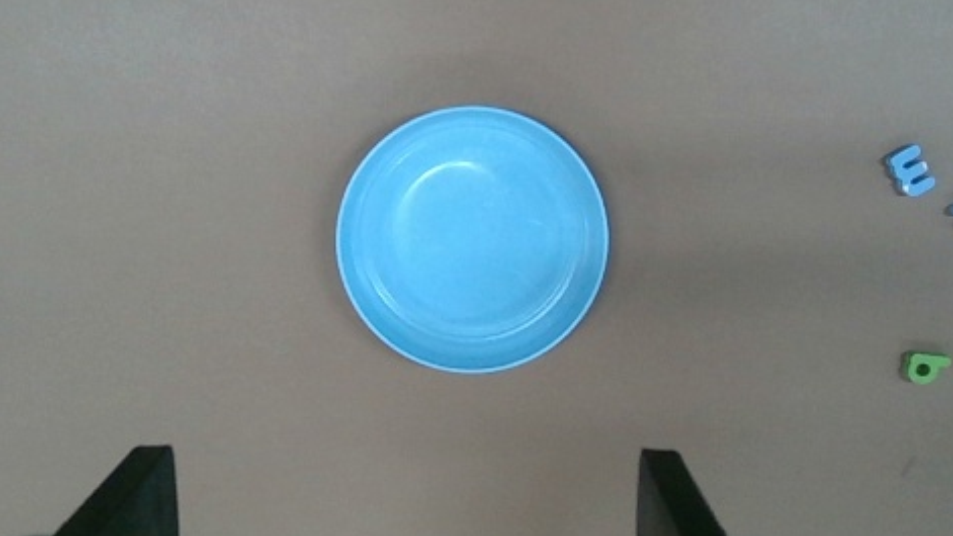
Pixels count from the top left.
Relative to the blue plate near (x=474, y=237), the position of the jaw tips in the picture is lower.
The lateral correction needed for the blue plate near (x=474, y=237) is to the right.
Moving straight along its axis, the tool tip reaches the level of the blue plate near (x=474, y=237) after 433 millimetres.
